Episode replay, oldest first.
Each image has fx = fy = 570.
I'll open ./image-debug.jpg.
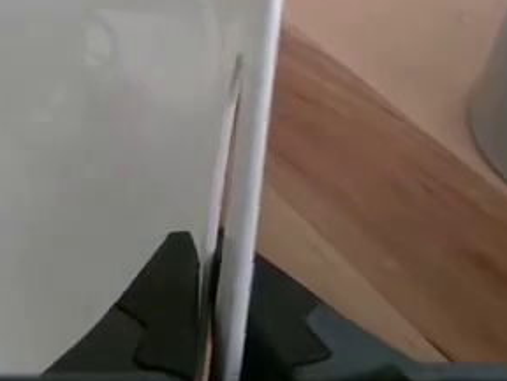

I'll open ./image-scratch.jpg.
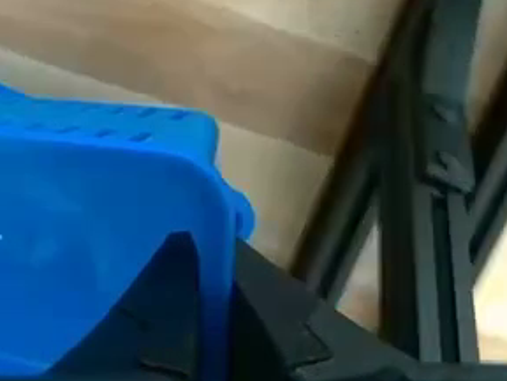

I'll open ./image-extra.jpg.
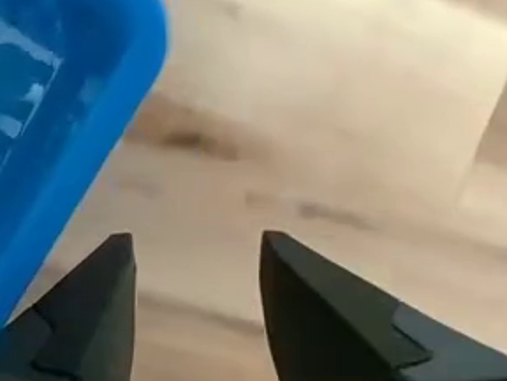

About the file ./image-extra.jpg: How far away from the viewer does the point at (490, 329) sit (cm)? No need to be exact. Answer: Around 16 centimeters
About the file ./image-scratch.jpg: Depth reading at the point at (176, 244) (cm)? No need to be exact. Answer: Around 10 centimeters
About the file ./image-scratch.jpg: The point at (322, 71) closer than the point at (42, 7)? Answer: Nope
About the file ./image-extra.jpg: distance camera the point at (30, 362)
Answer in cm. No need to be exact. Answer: Around 6 centimeters
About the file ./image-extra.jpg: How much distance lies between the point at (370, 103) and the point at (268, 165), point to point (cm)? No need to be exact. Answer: Around 3 centimeters
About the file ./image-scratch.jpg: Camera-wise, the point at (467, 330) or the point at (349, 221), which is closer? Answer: The point at (467, 330)
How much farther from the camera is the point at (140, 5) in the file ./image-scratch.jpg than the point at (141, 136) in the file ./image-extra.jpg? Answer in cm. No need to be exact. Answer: 9 centimeters
